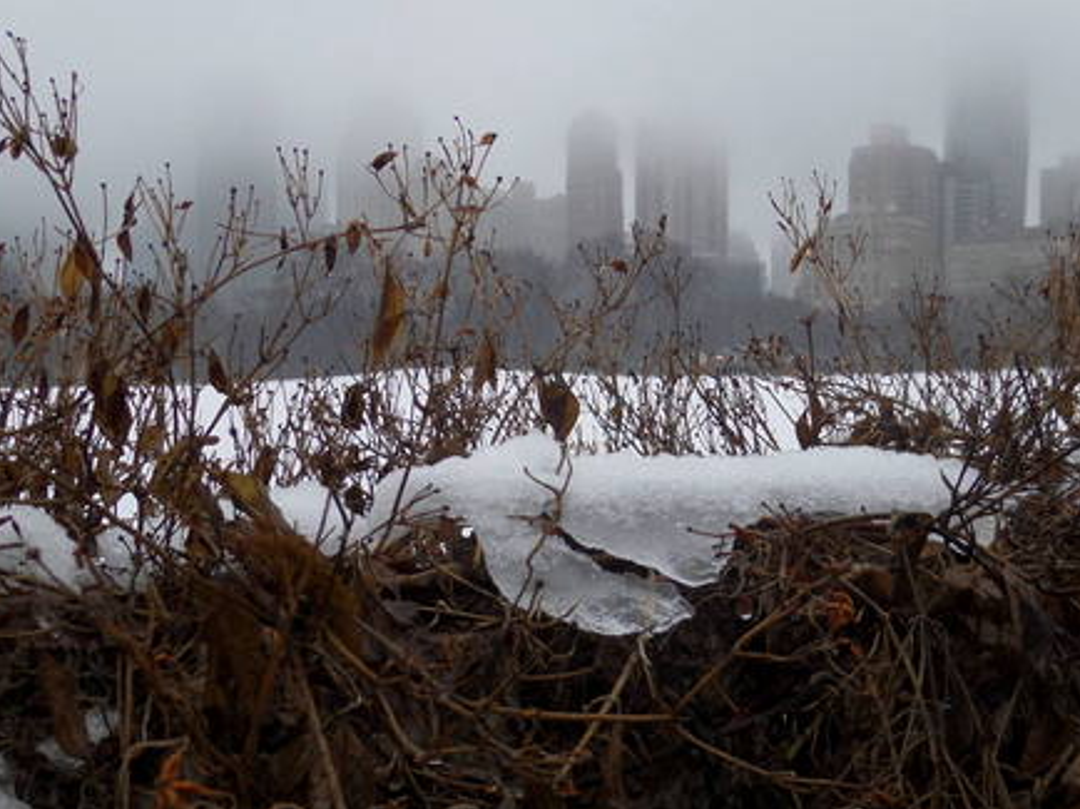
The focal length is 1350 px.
Estimate the physical length of the ice chunk seen at (643, 519) from the picture. Answer in a sentence.
The length of the ice chunk seen at (643, 519) is about 35.1 cm.
